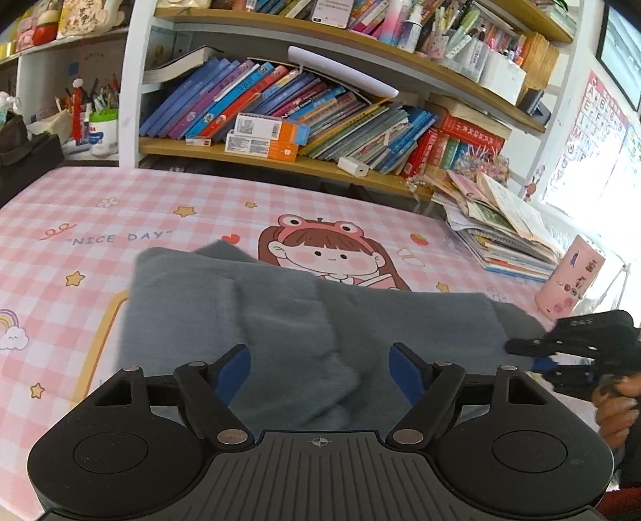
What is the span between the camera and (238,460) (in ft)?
0.169

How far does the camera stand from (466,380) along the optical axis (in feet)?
0.281

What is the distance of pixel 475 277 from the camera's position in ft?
1.558

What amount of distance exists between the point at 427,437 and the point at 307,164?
1.944 ft

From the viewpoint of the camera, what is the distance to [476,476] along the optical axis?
43mm

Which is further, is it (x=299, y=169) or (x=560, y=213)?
(x=560, y=213)

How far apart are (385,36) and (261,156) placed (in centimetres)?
35.6

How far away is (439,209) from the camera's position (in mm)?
623

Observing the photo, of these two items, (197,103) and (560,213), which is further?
(560,213)

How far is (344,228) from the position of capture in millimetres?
481

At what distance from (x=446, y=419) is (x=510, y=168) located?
2.683 ft

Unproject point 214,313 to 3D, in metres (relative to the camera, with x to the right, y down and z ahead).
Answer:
(-0.076, 0.026, 0.203)

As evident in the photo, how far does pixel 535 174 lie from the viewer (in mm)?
586

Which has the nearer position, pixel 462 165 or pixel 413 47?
pixel 413 47

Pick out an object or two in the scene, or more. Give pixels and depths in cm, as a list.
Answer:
- table cover [100,224]: 33.1 cm

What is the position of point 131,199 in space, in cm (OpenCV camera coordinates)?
(-30.2, -12.3, 39.5)

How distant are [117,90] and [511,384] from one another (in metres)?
0.890

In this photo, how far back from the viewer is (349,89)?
52.1 centimetres
